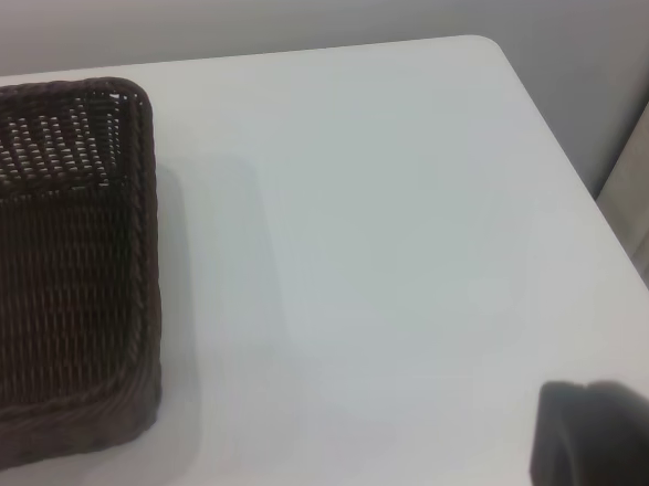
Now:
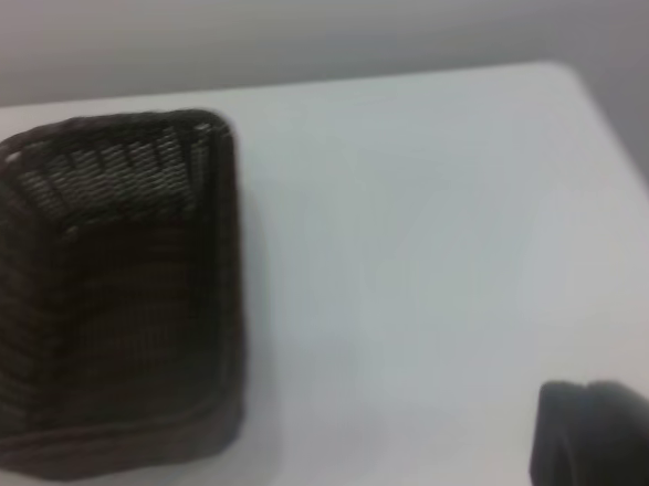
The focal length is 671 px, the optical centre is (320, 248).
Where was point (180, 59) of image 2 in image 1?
[95, 33]
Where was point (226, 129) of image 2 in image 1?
[140, 98]
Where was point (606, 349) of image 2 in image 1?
[531, 319]
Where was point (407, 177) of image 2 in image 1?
[334, 153]
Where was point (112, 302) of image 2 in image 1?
[17, 285]
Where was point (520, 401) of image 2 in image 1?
[447, 373]
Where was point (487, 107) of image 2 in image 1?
[413, 84]
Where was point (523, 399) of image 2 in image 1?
[450, 371]
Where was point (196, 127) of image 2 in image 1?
[109, 96]
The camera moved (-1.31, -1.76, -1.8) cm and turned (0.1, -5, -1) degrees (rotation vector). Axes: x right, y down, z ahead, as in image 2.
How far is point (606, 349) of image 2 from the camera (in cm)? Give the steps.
In image 1: (531, 319)
Lens distortion: small
Without the rotation = (531, 319) rotated by (-0.1, 5, 1) degrees = (596, 327)
Parallax in y = 327 - 349 = -22 px
Pixels from centre = 327 - 248 = 79 px
Depth = (focal length · move down - pixels from centre · move ahead) / parallax = (671 · (-1.76) - 79 · (-1.8)) / (-22) = (-1180.96 - (-142.2)) / (-22) = -1038.76 / (-22) = 47.2 cm
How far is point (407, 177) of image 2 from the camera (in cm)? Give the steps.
In image 1: (334, 153)
Lens distortion: small
Without the rotation = (334, 153) rotated by (-0.1, 5, 1) degrees = (394, 154)
Parallax in y = 154 - 177 = -23 px
Pixels from centre = 154 - 248 = -94 px
Depth = (focal length · move down - pixels from centre · move ahead) / parallax = (671 · (-1.76) - (-94) · (-1.8)) / (-23) = (-1180.96 - 169.2) / (-23) = -1350.16 / (-23) = 58.7 cm
